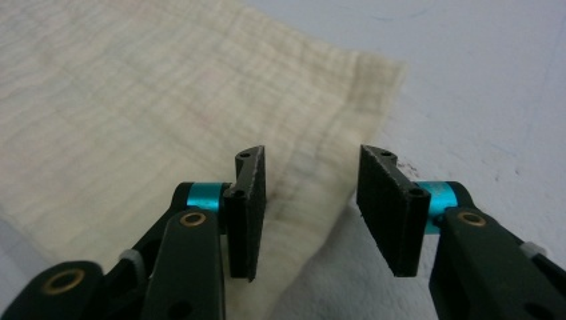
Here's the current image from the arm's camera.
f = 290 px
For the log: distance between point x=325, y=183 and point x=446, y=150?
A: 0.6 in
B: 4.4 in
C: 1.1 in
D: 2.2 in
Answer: D: 2.2 in
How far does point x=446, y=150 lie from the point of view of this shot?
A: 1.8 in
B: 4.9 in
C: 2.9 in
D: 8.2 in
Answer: B: 4.9 in
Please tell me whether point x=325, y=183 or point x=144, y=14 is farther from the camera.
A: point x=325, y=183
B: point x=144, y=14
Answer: B: point x=144, y=14
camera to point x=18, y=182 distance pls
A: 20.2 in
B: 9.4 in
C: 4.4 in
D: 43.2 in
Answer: C: 4.4 in
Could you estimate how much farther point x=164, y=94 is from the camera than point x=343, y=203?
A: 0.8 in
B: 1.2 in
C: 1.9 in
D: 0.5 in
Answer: B: 1.2 in
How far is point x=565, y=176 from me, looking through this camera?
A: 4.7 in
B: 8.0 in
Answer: A: 4.7 in
